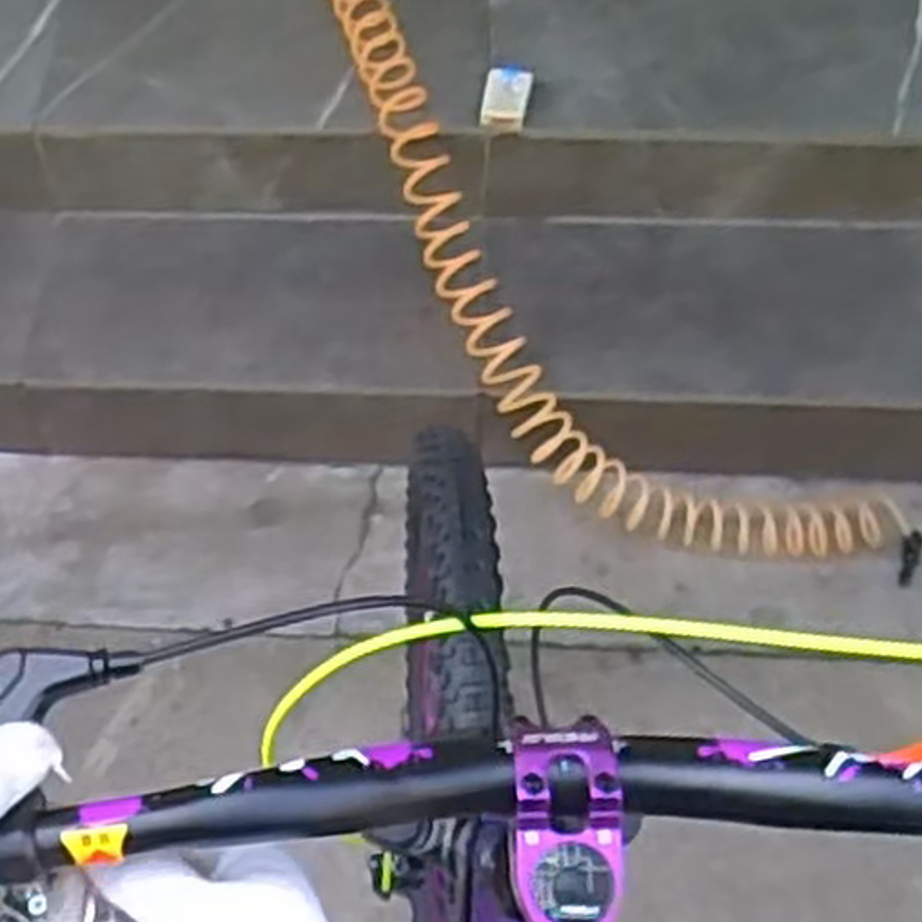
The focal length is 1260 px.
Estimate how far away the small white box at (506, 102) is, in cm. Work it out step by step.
Edge pixels: (506, 67), (506, 129)
True size ≈ 8.0 cm
Apparent size = 129 − 67 = 62 px
Depth = focal length × true size / apparent size = 1260 × 8.0 / 62 = 162.6 cm
